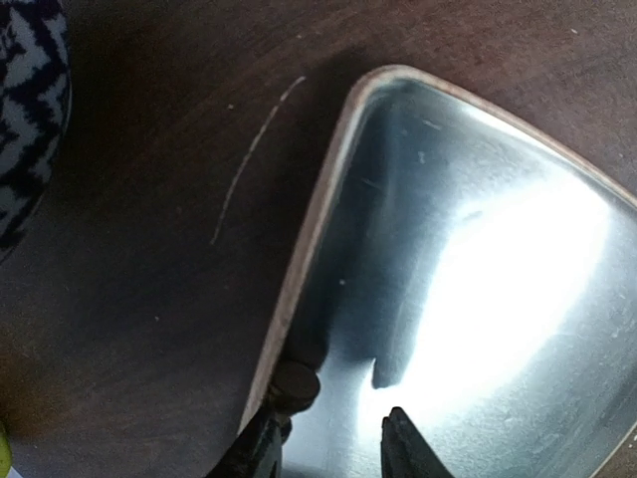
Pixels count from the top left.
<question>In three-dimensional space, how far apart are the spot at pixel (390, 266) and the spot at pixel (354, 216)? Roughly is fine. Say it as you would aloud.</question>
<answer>Two centimetres</answer>
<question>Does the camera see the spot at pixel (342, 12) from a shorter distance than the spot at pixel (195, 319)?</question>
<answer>Yes</answer>
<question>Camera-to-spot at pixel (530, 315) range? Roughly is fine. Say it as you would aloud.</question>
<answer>Ten centimetres</answer>
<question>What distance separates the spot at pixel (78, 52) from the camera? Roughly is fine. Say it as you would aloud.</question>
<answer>Eight centimetres</answer>
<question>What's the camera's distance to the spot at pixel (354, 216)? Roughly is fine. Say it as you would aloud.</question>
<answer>Nine centimetres</answer>
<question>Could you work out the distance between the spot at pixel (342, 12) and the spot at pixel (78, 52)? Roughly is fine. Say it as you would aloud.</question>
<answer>Nine centimetres</answer>
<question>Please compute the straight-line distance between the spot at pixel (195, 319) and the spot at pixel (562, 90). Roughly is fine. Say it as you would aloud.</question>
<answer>Fourteen centimetres</answer>
